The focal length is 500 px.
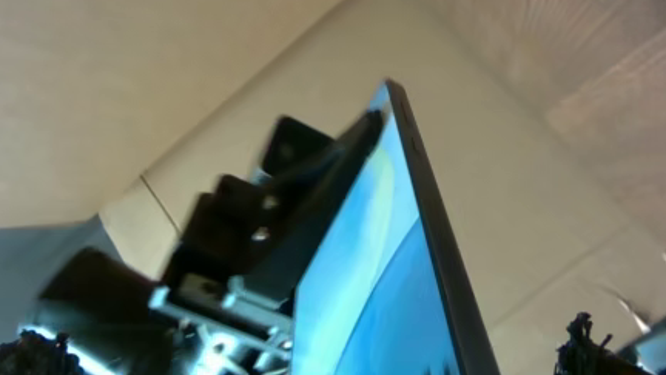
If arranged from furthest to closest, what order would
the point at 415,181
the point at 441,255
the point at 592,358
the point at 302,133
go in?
the point at 302,133 > the point at 415,181 > the point at 441,255 > the point at 592,358

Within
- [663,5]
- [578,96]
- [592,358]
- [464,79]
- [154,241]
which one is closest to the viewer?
[592,358]

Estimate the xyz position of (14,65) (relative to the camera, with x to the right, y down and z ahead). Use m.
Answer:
(-0.345, -0.132, 0.525)

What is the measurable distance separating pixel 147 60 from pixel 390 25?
0.495 metres

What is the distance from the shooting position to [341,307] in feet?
0.480

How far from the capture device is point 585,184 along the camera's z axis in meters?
1.002

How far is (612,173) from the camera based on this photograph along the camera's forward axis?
2.507ft

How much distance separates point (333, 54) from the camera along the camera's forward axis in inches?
39.71

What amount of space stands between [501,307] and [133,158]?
0.795 metres

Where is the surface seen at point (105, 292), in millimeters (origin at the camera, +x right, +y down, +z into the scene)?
(-115, 53, 249)

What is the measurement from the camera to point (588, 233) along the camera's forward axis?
1.021m

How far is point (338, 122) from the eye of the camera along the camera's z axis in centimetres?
102.6

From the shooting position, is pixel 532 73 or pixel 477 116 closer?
pixel 532 73

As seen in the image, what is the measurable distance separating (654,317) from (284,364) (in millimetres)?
1060

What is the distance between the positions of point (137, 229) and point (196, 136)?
0.251m

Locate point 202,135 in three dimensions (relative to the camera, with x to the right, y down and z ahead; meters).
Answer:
(-0.278, -0.112, 1.057)

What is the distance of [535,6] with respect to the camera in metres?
0.558

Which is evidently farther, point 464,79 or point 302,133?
point 464,79

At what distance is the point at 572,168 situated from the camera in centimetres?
97.8

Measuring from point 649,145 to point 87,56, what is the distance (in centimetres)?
67.0

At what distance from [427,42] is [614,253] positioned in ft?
1.852

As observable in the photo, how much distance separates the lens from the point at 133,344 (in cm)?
24.5

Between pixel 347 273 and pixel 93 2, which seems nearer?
pixel 347 273
